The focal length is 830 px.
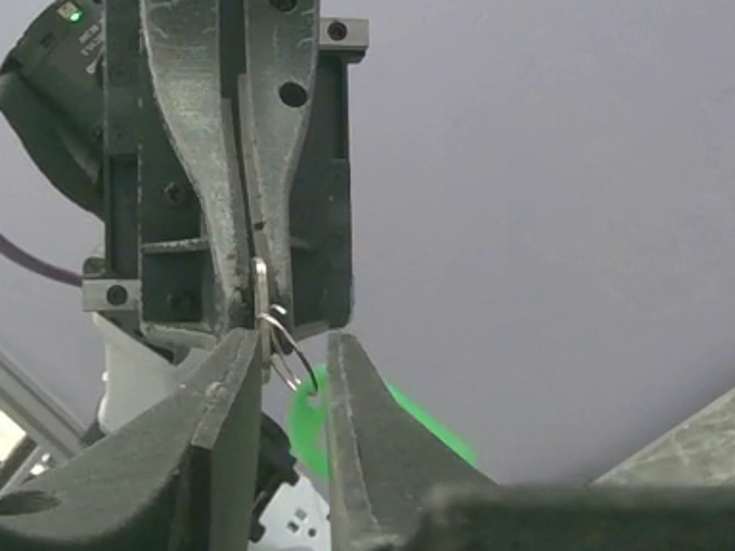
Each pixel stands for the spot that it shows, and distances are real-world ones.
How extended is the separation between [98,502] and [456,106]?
728 mm

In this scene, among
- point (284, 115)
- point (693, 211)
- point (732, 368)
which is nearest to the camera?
point (284, 115)

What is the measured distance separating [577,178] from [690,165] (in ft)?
0.37

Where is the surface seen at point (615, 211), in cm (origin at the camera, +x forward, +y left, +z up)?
(82.5, -24.1, 6.3)

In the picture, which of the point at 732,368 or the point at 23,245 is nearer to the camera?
the point at 23,245

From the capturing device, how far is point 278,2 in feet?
0.77

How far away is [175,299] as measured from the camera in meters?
0.23

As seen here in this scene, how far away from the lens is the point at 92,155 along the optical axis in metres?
0.31

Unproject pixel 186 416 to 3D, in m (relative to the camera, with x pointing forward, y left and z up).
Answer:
(0.100, 0.022, -0.017)

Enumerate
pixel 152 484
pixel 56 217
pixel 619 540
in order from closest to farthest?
pixel 619 540 < pixel 152 484 < pixel 56 217

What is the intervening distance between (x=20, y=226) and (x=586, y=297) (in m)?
0.56

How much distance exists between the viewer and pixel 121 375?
465mm

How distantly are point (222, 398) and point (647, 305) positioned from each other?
817 mm

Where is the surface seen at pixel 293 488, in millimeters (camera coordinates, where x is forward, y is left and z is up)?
(586, 53, -149)

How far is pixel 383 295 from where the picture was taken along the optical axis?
83.0cm

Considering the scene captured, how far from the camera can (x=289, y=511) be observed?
0.58m

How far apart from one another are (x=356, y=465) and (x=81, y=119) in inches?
10.17

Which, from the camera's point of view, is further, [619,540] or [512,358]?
[512,358]

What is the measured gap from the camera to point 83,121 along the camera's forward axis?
1.009 feet

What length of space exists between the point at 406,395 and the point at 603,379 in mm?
209

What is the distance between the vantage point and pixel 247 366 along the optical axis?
123 millimetres

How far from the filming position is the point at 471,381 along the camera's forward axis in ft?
2.87
